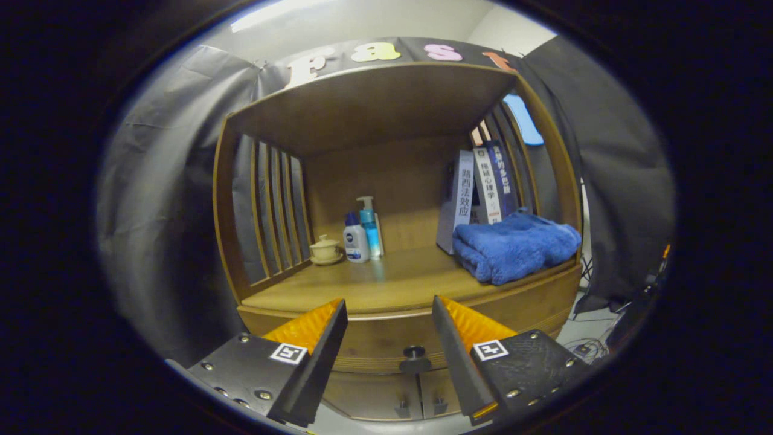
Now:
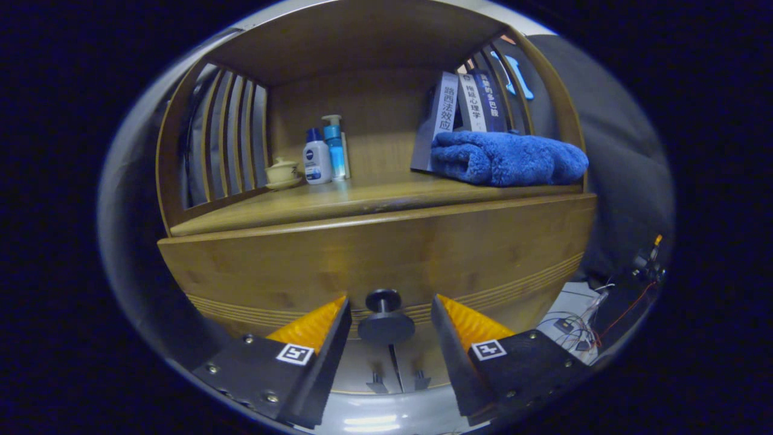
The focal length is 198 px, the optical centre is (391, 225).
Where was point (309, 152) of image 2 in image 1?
[349, 235]
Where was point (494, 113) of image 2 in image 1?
[506, 190]
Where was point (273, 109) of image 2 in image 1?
[309, 182]
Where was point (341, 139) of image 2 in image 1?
[375, 221]
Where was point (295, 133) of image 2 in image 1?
[332, 209]
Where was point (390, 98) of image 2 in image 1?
[414, 174]
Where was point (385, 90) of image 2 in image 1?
[409, 167]
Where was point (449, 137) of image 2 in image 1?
[466, 236]
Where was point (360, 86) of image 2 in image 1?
[386, 163]
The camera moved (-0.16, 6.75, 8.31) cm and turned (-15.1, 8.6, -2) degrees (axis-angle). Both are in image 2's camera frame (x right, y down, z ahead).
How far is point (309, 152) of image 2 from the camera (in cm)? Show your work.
In image 1: (349, 235)
Lens distortion: too large to triangulate
Depth ~ 35.0 cm
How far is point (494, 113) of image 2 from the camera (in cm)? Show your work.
In image 1: (506, 190)
Lens distortion: too large to triangulate
Depth ~ 27.6 cm
